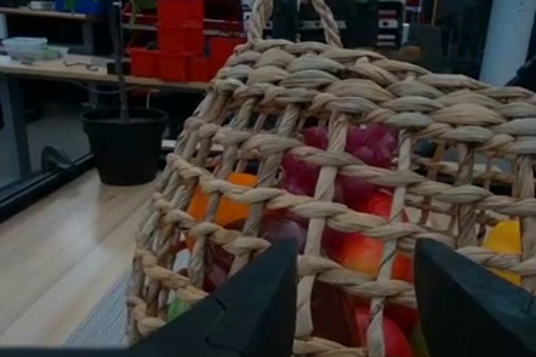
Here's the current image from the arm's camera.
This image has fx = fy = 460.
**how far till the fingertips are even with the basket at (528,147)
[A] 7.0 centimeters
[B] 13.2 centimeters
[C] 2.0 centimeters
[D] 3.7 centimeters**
A

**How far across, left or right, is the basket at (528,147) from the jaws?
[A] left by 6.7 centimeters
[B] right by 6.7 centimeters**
B

